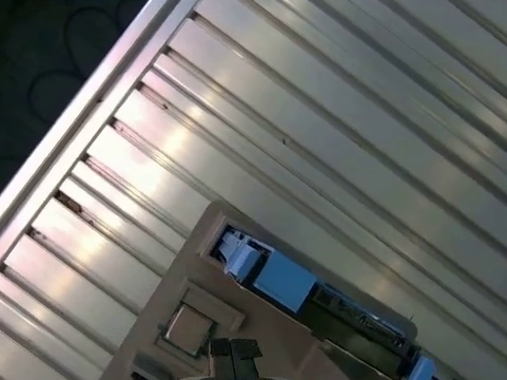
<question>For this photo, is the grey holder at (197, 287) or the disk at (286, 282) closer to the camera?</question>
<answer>The disk</answer>
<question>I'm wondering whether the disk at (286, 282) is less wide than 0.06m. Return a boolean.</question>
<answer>True</answer>
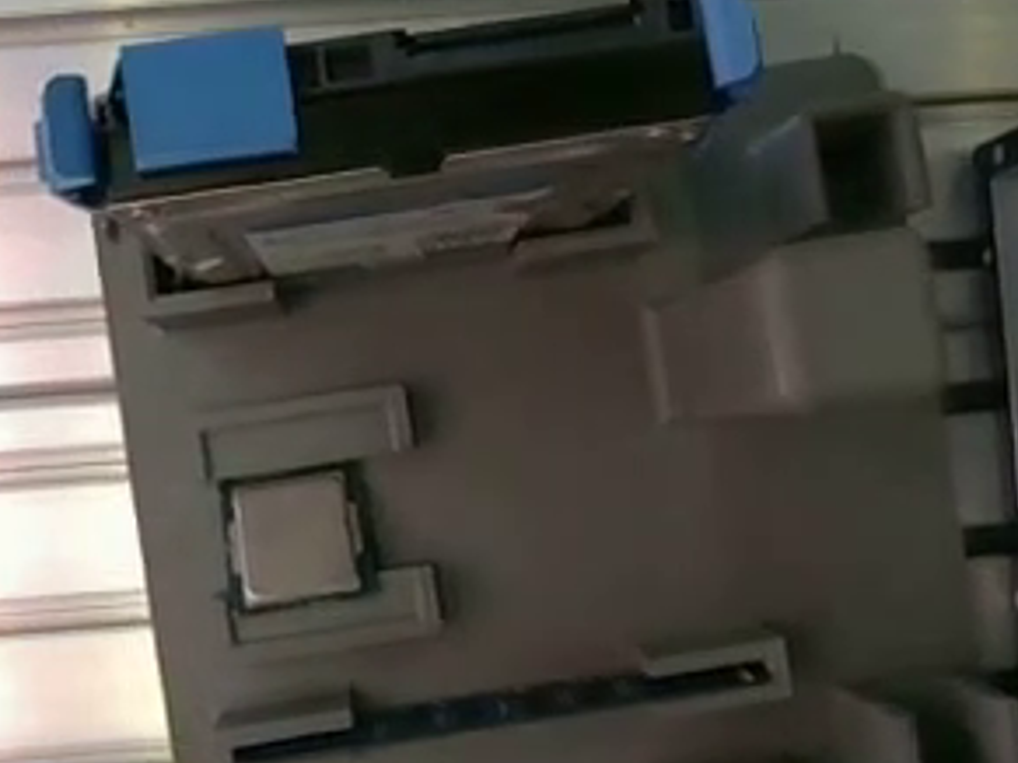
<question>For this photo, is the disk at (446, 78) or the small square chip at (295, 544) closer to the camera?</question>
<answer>The disk</answer>
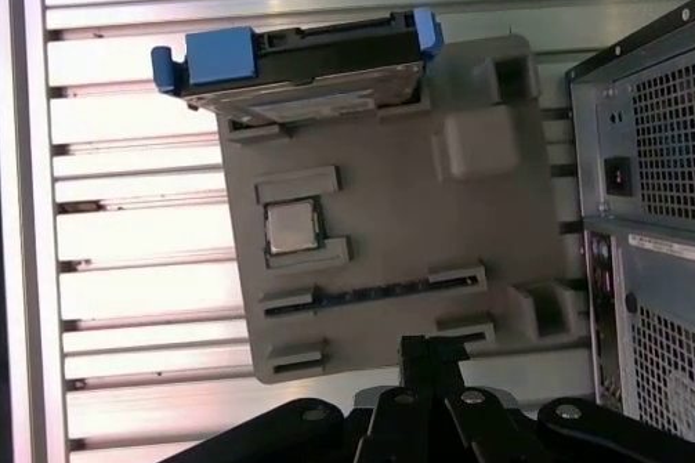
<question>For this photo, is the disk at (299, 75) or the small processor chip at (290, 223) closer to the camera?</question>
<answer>The disk</answer>
